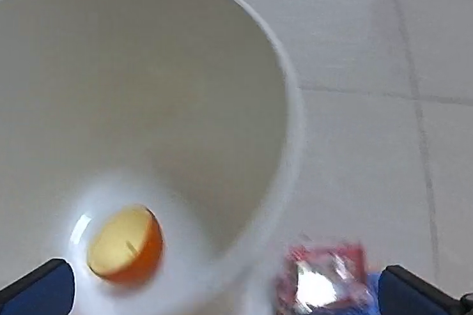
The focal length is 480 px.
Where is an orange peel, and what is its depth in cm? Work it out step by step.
Pixel: (126, 245)
Edges: (104, 281), (155, 216)
Apparent size = √((155 − 104)² + (281 − 216)²) = 83 px
True size ≈ 7.5 cm
Distance from the camera = focal length × true size ÷ apparent size = 480 × 7.5 ÷ 83 = 43.4 cm
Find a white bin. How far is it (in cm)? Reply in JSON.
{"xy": [117, 52], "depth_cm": 35.5}
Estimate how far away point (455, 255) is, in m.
0.463
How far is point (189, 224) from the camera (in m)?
0.444
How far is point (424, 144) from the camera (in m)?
0.527
